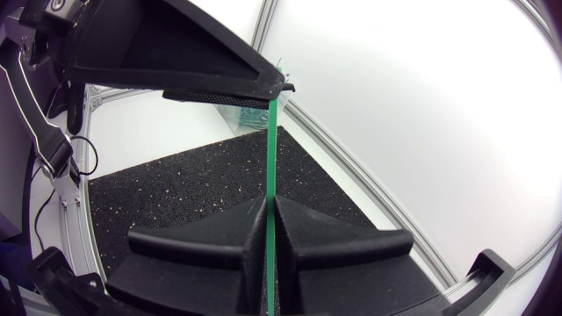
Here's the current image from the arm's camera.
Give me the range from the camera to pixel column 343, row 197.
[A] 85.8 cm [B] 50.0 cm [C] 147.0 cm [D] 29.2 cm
[B]
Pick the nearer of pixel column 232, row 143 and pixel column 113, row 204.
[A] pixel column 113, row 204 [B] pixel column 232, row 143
[A]
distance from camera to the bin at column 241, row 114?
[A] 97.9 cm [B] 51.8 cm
[B]
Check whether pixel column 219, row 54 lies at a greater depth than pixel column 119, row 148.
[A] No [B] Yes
[A]
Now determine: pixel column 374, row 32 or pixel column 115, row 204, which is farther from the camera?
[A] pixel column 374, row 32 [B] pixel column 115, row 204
[A]
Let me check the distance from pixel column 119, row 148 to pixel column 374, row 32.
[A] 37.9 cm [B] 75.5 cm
[B]
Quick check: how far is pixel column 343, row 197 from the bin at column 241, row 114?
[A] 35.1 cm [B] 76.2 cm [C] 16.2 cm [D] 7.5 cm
[A]
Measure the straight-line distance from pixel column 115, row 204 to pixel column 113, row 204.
0.5 cm
